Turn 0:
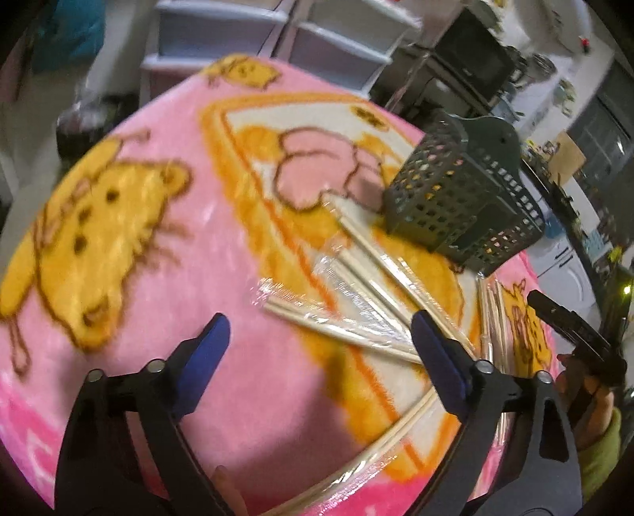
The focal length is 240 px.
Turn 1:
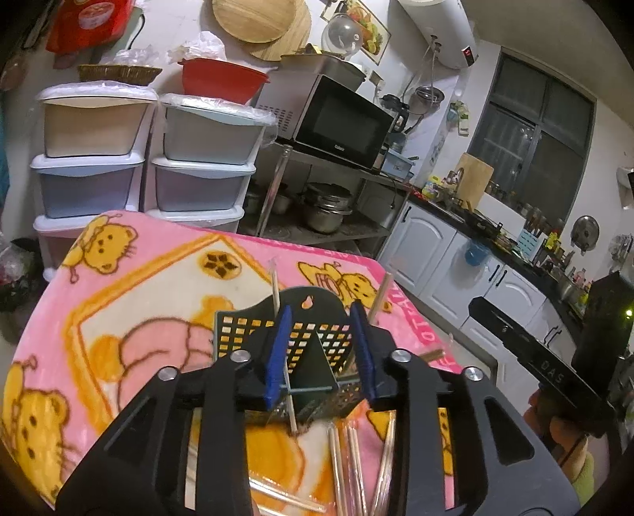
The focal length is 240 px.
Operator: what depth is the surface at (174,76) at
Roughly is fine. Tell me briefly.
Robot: 59 centimetres.
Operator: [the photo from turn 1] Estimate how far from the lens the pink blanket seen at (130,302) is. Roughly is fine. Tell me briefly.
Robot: Somewhere near 29 centimetres.
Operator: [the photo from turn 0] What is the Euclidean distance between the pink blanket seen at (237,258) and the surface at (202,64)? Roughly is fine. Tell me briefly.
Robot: Somewhere around 58 centimetres.
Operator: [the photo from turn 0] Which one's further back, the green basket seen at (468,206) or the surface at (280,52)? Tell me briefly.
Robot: The surface at (280,52) is deeper.
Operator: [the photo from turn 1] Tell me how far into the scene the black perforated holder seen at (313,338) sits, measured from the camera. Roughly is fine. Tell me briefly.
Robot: The black perforated holder seen at (313,338) sits about 26 centimetres away.
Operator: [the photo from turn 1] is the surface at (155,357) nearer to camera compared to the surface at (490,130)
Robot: yes
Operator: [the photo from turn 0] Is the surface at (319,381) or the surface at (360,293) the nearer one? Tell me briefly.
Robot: The surface at (319,381), by the look of it.
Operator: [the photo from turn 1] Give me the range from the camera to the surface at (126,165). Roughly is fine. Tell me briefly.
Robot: 44 centimetres from the camera.
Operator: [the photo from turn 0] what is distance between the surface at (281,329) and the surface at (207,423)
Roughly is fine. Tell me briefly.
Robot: approx 7 centimetres
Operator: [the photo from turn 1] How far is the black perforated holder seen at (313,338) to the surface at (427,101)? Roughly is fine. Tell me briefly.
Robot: roughly 203 centimetres
